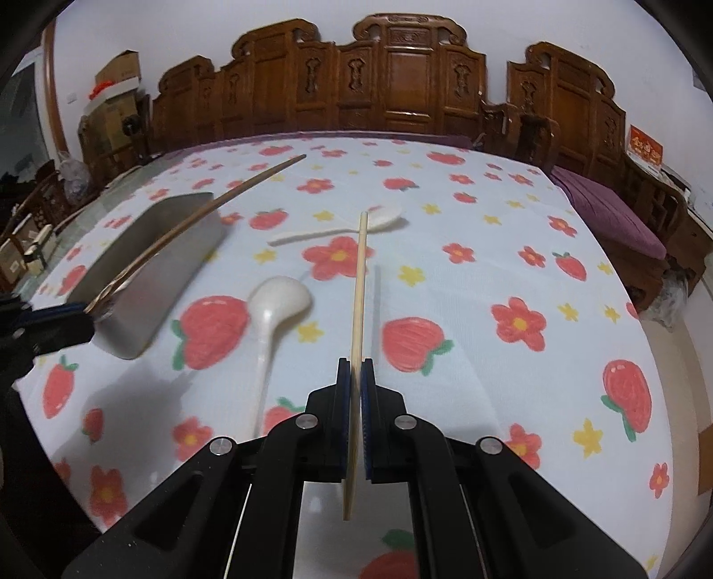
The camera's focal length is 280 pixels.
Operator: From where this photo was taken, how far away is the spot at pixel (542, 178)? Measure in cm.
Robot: 45.7 cm
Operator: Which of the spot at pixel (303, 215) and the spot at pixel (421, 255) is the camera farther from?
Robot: the spot at pixel (303, 215)
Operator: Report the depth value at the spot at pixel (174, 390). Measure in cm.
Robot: 16.9 cm
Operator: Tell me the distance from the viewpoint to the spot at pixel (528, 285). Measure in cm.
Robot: 23.4 cm
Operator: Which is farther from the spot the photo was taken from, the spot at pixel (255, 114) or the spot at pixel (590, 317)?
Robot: the spot at pixel (255, 114)
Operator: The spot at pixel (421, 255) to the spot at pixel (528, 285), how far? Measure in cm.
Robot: 11.5 cm
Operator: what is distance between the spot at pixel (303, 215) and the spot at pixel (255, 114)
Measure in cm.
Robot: 130.3 cm
